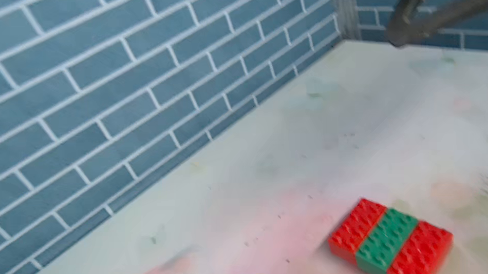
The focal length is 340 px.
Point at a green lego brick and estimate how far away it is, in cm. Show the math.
Position in the image: (387, 239)
Endpoints: (369, 273), (399, 212)
Apparent span = √((399 − 369)² + (273 − 212)²) = 68 px
Physical span ≈ 6.2 cm
Depth = focal length × physical span ÷ apparent span = 340 × 6.2 ÷ 68 = 31.0 cm
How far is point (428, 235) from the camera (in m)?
0.311
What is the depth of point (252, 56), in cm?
66.6
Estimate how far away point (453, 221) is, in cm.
35.9
